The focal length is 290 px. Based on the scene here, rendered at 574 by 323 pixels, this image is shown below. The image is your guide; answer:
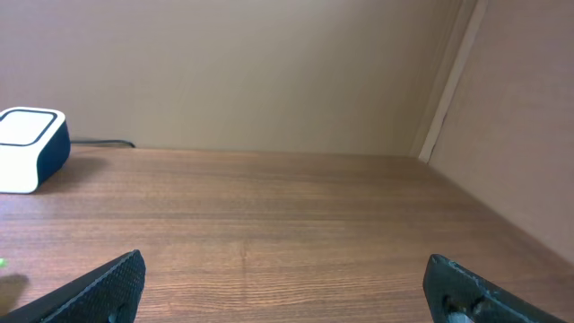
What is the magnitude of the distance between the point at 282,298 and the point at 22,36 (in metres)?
0.567

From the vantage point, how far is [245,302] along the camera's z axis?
0.968 feet

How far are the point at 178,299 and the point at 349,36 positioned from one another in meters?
0.539

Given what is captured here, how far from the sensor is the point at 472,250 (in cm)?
42.6

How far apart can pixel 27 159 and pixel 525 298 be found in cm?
66.8

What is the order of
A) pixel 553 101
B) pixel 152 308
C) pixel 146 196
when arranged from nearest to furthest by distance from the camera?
pixel 152 308, pixel 146 196, pixel 553 101

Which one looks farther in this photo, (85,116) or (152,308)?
(85,116)

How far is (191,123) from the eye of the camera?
1.931 ft

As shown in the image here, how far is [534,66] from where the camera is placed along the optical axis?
0.507m

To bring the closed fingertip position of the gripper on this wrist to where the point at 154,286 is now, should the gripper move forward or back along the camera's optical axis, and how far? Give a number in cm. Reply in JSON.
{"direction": "forward", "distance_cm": 20.2}

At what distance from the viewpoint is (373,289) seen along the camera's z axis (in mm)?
334

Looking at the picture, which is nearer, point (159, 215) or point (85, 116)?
point (159, 215)

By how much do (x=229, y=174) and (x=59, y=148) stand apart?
268 millimetres

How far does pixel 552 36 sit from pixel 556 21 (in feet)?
0.074

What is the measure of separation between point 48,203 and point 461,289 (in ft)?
1.595

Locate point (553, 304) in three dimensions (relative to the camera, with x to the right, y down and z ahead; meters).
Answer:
(0.328, 0.175, 0.352)

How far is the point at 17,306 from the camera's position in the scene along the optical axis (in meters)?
0.261

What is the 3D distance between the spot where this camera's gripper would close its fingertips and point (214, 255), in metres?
0.278

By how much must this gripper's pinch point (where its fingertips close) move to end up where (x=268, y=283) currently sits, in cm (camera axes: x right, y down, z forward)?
(-1.7, 10.2, 22.6)

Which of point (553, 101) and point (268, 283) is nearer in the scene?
point (268, 283)

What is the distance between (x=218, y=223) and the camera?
40.3cm

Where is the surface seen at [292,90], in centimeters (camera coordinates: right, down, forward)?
(1.8, -14.6, 60.4)

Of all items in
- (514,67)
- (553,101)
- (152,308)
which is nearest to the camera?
(152,308)

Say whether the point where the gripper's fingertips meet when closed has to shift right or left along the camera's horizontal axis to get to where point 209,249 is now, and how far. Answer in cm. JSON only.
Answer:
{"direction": "left", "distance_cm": 9.1}

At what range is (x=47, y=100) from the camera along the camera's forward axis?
51.5 centimetres

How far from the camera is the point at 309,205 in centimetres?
47.7

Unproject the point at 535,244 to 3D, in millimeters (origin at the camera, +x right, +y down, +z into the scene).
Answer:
(406, 136, 465)
